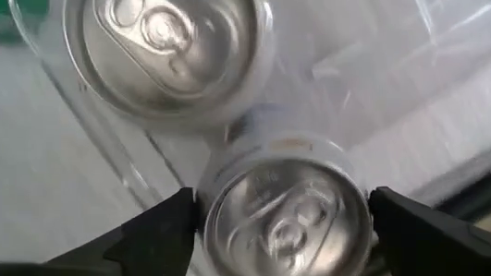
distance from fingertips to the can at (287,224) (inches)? 0.7 inches.
